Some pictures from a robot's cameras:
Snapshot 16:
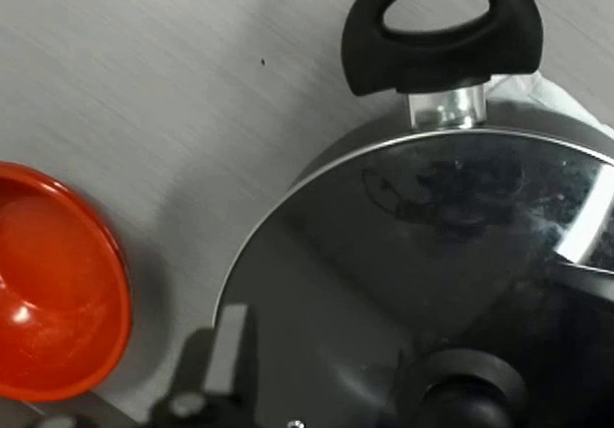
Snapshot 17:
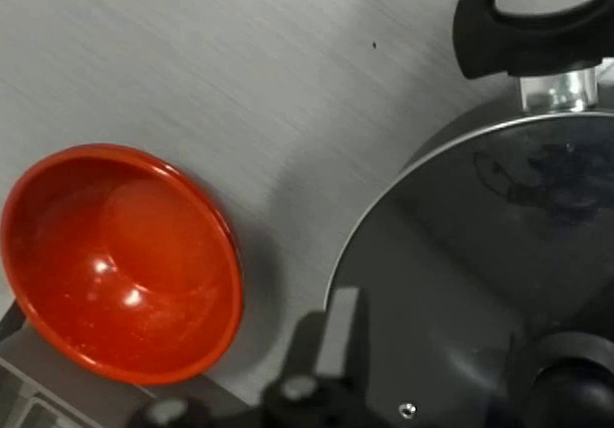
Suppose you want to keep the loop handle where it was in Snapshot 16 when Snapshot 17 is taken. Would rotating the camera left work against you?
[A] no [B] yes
B
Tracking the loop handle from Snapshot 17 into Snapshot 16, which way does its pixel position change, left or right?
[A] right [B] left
B
